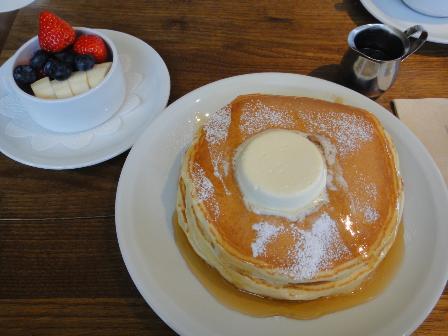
Please work out how wide the butter pat at (280, 170) is. Use mm. -> 60 millimetres
Would you mind estimating how wide the small white bowl at (76, 105) is? Use mm. -> 86 millimetres
Looking at the red strawberry at (54, 33), how wide is it? Use mm. -> 28 millimetres
